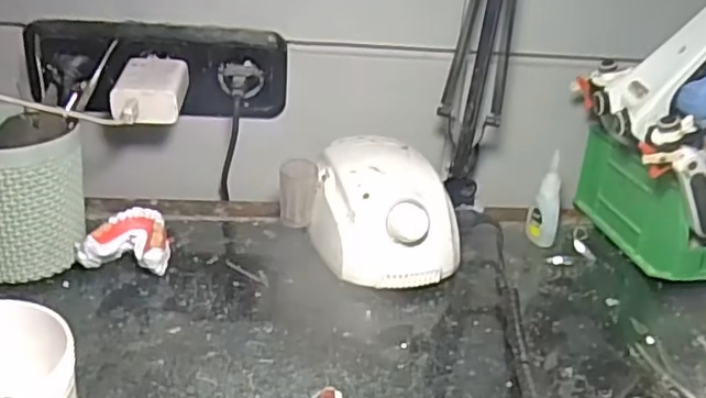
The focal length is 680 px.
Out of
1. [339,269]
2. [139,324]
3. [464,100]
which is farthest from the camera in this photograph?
[464,100]

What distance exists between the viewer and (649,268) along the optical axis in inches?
23.02

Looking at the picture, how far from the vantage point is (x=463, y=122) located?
589 mm

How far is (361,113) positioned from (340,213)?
0.154 metres

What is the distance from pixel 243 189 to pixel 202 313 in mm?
196

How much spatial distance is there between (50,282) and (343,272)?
21.6cm

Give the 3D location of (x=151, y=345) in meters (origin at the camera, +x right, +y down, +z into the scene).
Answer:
(-0.133, 0.097, 0.450)

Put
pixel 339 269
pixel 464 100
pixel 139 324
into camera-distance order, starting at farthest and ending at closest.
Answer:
pixel 464 100 → pixel 339 269 → pixel 139 324

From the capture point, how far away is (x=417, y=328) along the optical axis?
48.9 centimetres

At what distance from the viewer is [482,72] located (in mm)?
568

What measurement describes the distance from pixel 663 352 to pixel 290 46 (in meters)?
0.389

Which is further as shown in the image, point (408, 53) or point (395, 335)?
point (408, 53)

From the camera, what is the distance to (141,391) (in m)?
0.412

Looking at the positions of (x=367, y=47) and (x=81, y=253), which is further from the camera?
(x=367, y=47)

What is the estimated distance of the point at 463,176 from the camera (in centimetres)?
61.5

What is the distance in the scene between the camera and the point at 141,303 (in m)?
0.492

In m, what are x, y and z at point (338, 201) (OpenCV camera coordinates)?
(-0.012, 0.002, 0.534)

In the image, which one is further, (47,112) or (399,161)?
(399,161)

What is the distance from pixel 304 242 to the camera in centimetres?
58.2

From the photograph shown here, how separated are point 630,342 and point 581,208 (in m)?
0.212

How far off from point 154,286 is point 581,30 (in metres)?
1.173

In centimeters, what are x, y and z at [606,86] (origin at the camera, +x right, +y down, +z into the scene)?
(21.2, -9.4, 57.1)

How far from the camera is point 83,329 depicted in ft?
1.511
